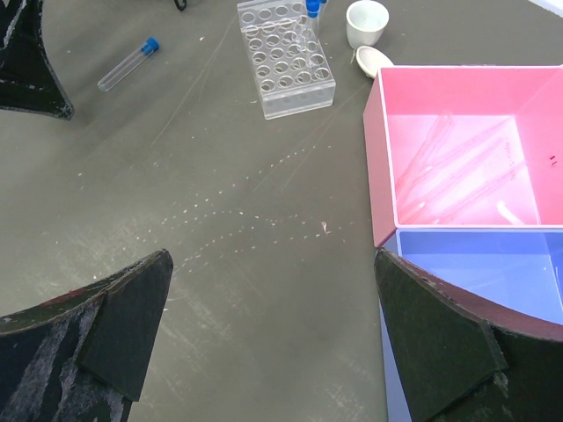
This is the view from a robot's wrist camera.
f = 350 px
Distance of pixel [514, 345] from the lens? -> about 64 mm
Find the distance between pixel [514, 345] and pixel [222, 340]. -> about 266 mm
Next, the distance between pixel [223, 315] and pixel [79, 293]. -> about 218 mm
